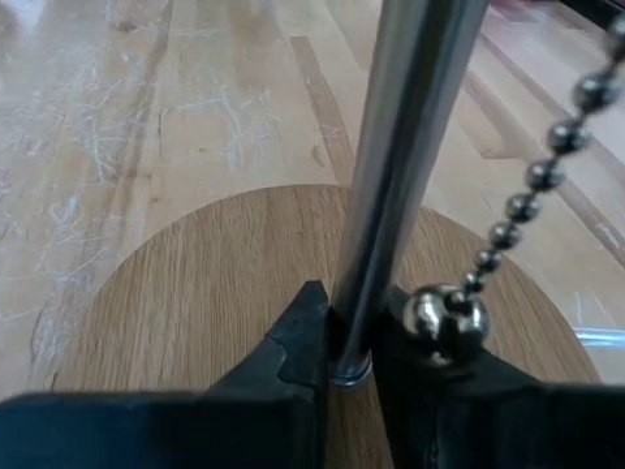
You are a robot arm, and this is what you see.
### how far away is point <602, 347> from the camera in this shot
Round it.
Approximately 0.16 m.

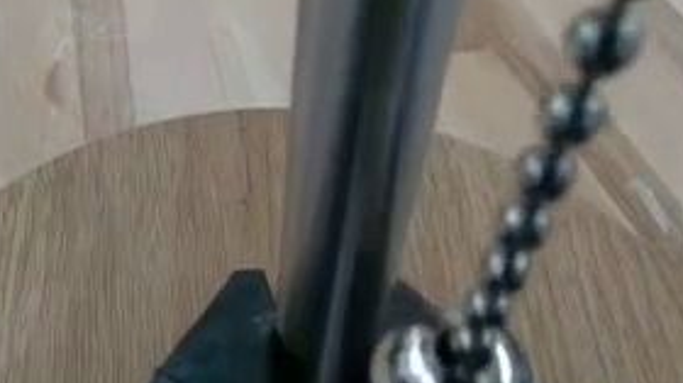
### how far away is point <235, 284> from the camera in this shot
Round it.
Approximately 0.09 m.

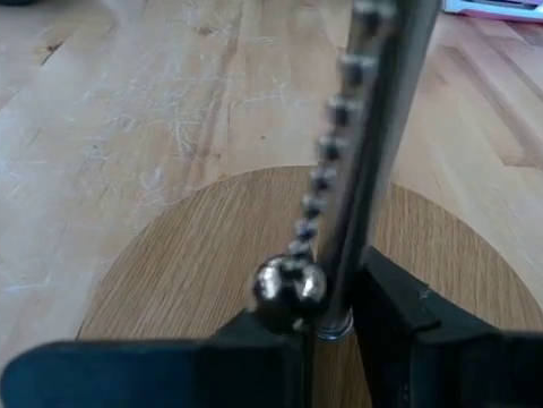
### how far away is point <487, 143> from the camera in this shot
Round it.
Approximately 0.24 m.

